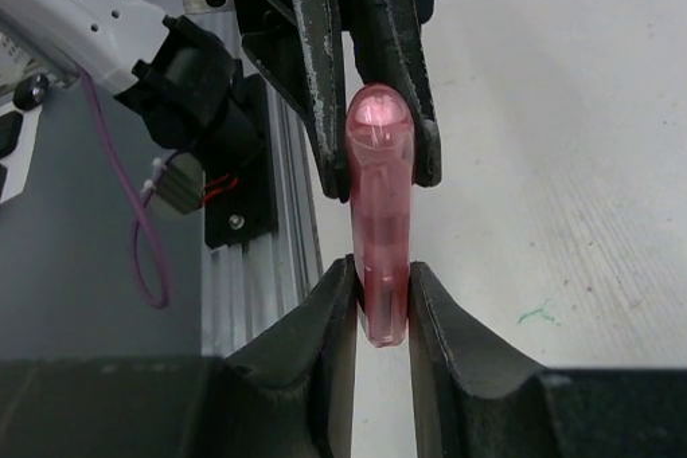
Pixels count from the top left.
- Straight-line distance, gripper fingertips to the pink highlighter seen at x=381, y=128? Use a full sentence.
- Distance from the claw tips to the pink highlighter seen at x=381, y=128 is estimated at 2.4 in.
